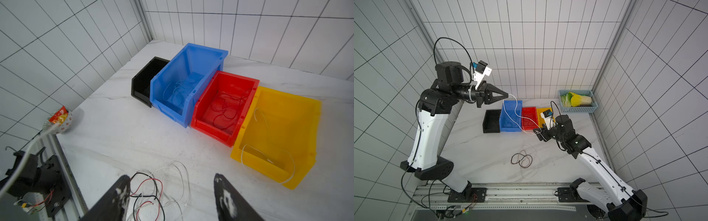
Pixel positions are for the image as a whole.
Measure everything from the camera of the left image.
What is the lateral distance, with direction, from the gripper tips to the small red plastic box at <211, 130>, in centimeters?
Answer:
Approximately 10.3 centimeters right.
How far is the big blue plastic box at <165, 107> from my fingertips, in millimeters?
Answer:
Close to 311 millimeters.
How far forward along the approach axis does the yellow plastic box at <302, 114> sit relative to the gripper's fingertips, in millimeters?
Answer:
About 201 millimeters.
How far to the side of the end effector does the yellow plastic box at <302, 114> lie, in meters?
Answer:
Just about 0.310 meters right.
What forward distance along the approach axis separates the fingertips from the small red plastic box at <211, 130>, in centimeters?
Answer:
21.5 centimeters ahead.
